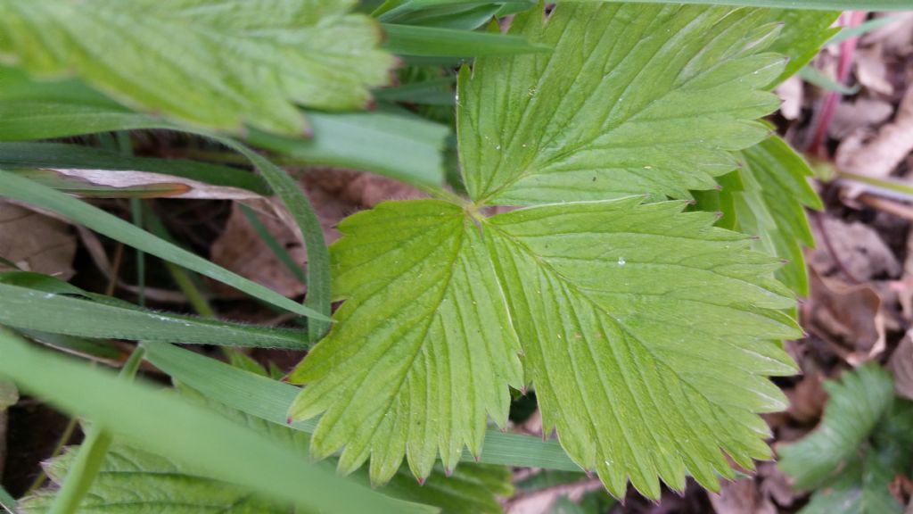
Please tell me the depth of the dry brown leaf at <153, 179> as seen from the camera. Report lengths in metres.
Somewhere near 0.110 m.

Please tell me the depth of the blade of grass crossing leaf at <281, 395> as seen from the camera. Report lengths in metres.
Somewhere near 0.106 m.

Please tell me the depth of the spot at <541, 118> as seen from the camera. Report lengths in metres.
Somewhere near 0.112 m.

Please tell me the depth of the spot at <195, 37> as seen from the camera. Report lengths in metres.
Somewhere near 0.080 m.

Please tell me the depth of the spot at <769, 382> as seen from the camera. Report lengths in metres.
Somewhere near 0.109 m.

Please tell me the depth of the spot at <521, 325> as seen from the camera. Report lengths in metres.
Somewhere near 0.111 m.

